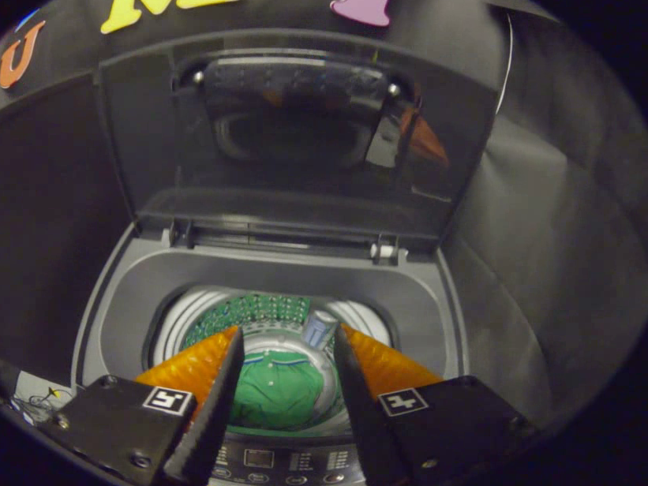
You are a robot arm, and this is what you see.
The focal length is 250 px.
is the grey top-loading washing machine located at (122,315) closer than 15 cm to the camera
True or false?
false
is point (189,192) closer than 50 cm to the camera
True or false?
true
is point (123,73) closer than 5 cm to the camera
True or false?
false
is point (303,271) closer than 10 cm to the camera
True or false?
false
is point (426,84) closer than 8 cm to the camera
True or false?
false
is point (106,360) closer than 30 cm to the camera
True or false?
true
